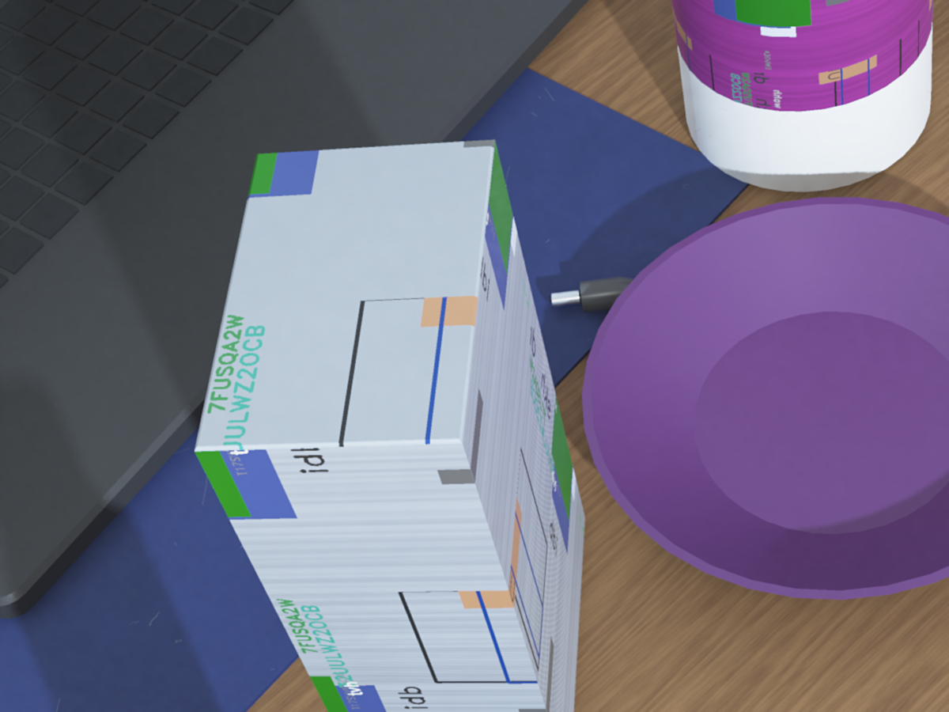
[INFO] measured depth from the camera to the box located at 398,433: 41cm
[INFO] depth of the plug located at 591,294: 64cm
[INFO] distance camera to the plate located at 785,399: 61cm
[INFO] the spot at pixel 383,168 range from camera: 46cm
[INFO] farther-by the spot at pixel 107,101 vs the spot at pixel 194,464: 10cm
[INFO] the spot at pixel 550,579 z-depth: 52cm
